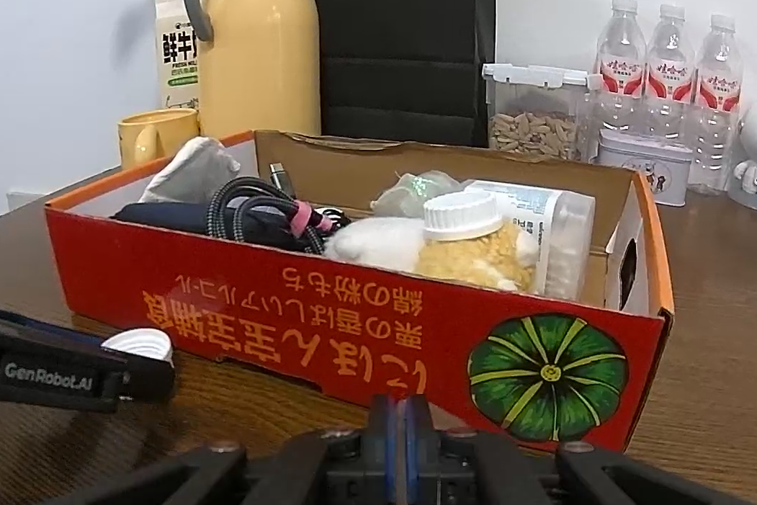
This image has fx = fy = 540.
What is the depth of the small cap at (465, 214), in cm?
26.3
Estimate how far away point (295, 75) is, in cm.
52.8
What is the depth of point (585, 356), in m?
0.178
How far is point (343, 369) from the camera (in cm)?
22.2
